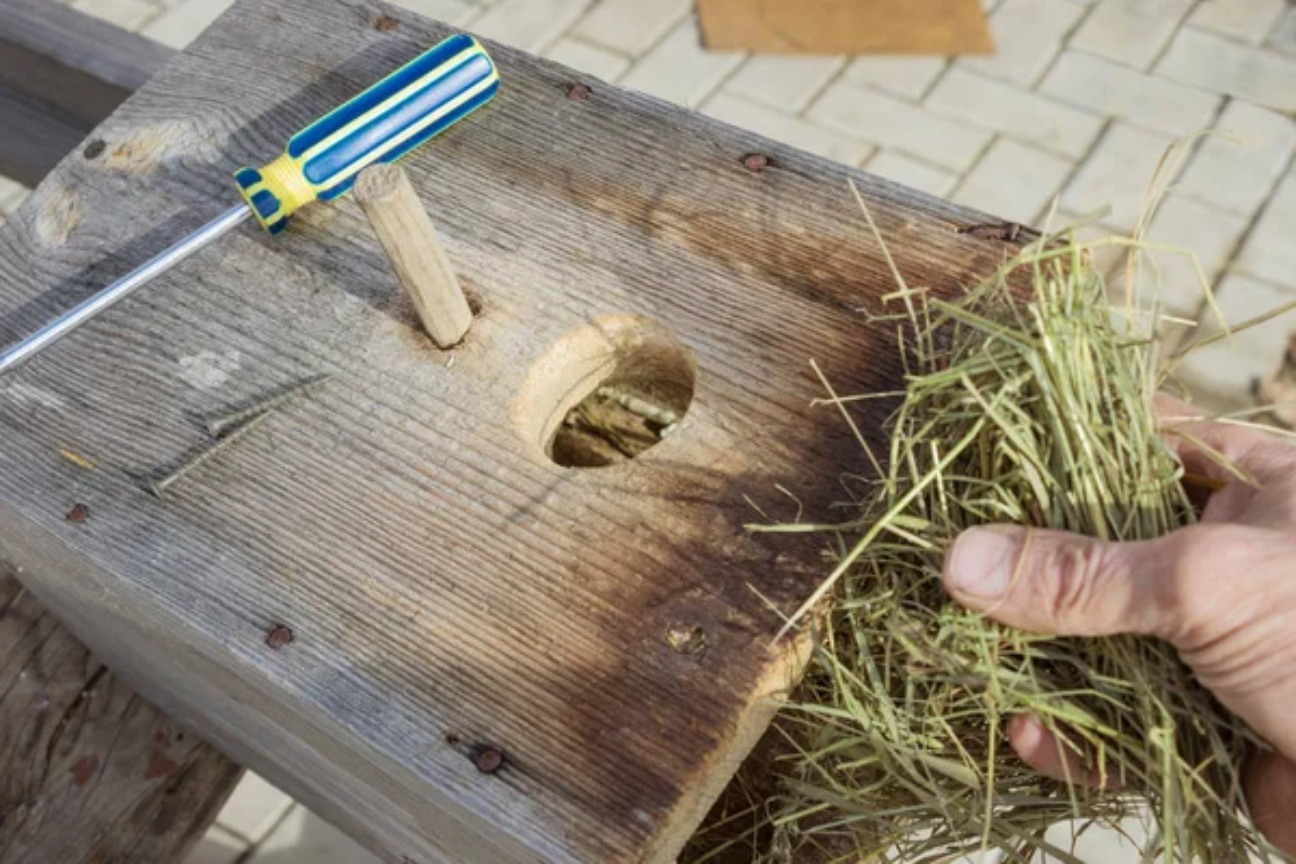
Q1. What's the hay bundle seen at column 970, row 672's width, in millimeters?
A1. 117 mm

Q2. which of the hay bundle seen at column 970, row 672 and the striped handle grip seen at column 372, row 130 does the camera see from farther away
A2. the striped handle grip

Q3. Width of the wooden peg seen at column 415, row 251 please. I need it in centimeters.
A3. 1.5 cm

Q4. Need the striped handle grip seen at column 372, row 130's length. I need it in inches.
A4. 3.3 in

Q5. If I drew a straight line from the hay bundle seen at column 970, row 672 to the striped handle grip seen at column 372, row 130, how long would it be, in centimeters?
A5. 24.2 cm

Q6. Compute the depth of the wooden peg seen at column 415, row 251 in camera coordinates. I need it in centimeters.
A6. 58.2 cm

